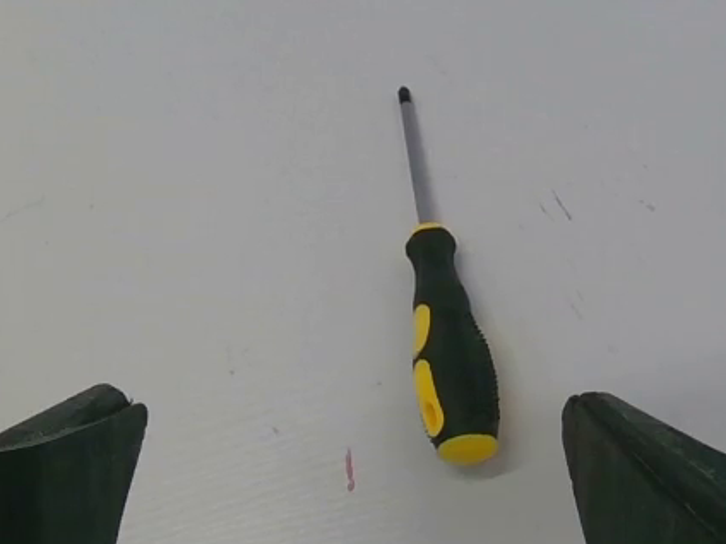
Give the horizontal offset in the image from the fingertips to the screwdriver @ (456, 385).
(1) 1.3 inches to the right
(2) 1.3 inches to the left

1

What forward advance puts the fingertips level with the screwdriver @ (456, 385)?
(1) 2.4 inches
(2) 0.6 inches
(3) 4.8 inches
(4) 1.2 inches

1

